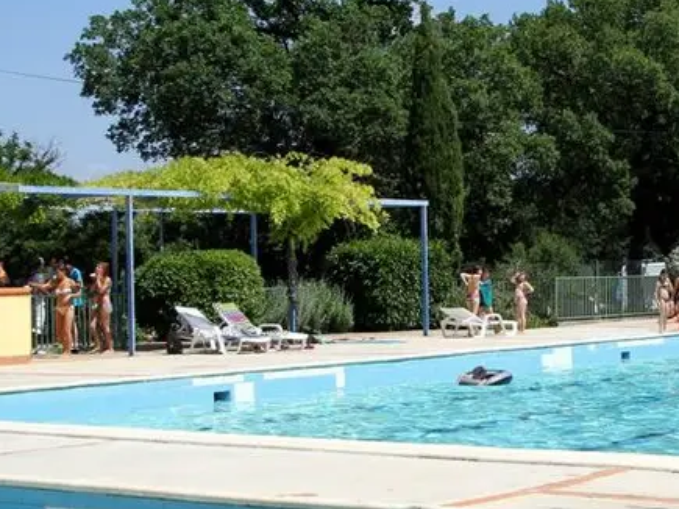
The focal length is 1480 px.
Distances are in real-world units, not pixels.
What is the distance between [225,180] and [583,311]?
1326cm

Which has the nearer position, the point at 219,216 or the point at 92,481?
the point at 92,481

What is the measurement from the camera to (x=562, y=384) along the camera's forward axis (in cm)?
2126

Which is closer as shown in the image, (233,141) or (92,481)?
(92,481)

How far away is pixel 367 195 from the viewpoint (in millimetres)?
26272

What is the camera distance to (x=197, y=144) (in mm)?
41497

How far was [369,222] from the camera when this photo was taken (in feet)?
86.8

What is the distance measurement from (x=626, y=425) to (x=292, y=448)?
654 cm

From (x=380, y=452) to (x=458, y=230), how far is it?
22.7m

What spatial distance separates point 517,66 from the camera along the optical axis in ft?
131

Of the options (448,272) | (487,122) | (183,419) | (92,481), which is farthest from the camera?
(487,122)

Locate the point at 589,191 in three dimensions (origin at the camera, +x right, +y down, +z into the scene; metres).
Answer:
(7.08, -1.80, 41.70)

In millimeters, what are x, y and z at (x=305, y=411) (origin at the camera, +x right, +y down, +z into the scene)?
(-404, 1860, 17653)

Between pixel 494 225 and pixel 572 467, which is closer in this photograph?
pixel 572 467

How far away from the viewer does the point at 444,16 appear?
4203cm

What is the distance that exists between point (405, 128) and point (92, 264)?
29.0 feet

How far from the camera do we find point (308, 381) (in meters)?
19.9

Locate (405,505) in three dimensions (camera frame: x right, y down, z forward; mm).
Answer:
(352, 1347, 7954)

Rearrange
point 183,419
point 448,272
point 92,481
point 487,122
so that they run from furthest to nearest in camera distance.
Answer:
point 487,122 > point 448,272 > point 183,419 > point 92,481

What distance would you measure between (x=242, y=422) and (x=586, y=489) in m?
8.39

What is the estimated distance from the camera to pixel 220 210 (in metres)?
25.7

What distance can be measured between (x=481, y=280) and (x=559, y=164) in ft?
38.8

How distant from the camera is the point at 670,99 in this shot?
1566 inches
